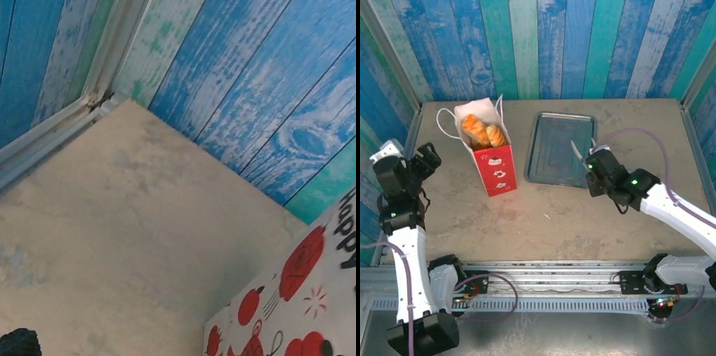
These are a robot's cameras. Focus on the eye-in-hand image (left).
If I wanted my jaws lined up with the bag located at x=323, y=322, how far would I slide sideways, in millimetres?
70 right
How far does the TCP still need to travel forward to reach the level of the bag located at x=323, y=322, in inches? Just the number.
4.3
